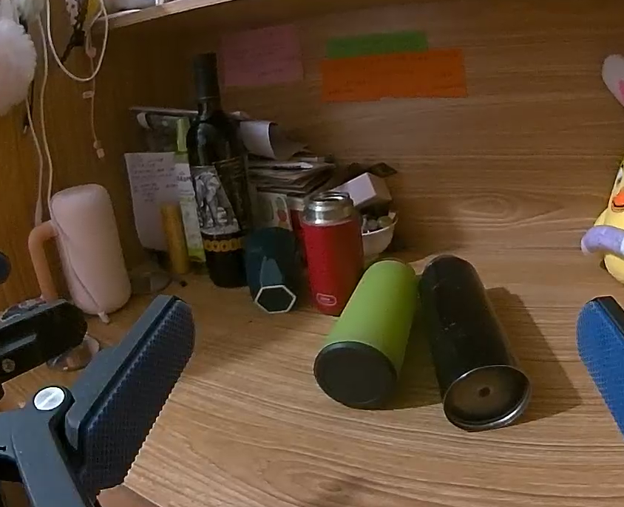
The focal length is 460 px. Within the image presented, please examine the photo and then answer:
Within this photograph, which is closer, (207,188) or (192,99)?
(207,188)

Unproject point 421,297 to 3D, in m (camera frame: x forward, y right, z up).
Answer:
(0.442, 0.107, -0.045)

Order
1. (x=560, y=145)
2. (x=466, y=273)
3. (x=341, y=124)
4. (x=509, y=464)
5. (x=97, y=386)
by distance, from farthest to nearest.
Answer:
(x=341, y=124) > (x=560, y=145) > (x=466, y=273) > (x=509, y=464) > (x=97, y=386)

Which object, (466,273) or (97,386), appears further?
(466,273)

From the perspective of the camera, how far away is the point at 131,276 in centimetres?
65.3

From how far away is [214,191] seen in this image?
55.0cm

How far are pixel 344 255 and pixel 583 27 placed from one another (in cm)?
40.7

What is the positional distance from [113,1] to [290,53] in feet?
0.925

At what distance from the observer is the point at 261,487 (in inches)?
11.44

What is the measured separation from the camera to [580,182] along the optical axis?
1.709 ft

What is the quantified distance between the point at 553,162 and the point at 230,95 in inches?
20.34

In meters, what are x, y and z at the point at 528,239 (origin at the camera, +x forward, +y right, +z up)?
(0.577, 0.295, 0.013)

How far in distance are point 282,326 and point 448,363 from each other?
226 mm

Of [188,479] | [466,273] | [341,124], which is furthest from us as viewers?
[341,124]

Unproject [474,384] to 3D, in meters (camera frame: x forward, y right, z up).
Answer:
(0.300, 0.110, -0.096)

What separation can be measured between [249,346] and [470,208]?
35.6cm

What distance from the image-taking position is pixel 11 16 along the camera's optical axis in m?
0.400

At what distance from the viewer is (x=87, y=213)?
500 mm

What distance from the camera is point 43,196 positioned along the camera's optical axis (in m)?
0.519

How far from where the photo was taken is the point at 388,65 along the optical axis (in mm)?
582

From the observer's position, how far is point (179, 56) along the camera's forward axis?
70.4 centimetres

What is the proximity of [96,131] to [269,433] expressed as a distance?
477 millimetres

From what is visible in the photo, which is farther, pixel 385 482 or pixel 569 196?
pixel 569 196
